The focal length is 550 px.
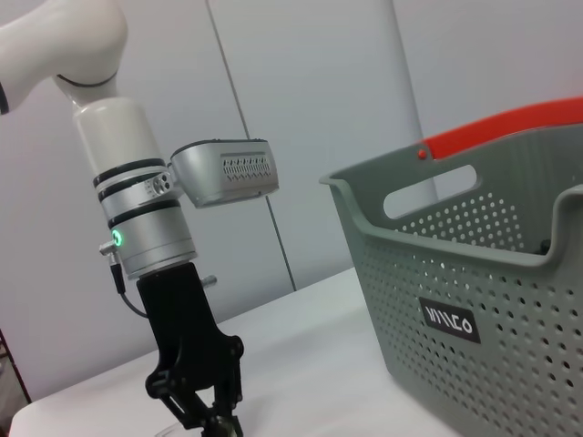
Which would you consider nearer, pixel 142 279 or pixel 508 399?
pixel 508 399

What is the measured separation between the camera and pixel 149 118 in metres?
0.77

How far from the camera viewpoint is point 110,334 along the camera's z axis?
31.00 inches

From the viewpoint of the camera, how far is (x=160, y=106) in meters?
0.78

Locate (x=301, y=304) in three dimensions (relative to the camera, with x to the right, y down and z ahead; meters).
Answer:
(0.005, 0.120, 0.778)

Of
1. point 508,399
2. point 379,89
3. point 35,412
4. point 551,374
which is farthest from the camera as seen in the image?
point 379,89

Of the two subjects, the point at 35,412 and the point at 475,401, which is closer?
the point at 475,401

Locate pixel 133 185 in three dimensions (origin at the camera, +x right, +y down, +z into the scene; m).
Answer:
(-0.130, -0.028, 0.440)

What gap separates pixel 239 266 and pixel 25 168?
0.32m

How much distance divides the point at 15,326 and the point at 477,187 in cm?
61.3

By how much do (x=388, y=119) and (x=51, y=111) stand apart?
495mm

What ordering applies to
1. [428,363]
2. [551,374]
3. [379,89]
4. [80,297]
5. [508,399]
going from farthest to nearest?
[379,89], [80,297], [428,363], [508,399], [551,374]

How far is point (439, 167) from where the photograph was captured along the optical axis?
55.3 centimetres

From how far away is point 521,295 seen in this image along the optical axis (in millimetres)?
290

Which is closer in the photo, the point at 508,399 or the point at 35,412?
the point at 508,399

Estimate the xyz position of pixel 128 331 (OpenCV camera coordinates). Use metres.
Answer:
(-0.241, 0.161, 0.796)

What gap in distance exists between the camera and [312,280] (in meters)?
0.89

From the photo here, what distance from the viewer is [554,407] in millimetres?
300

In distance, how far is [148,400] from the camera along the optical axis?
626 mm

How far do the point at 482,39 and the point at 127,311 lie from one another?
594 mm

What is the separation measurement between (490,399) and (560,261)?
0.434 feet

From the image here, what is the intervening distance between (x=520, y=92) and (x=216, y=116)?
1.340 ft

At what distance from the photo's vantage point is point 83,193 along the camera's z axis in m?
0.75
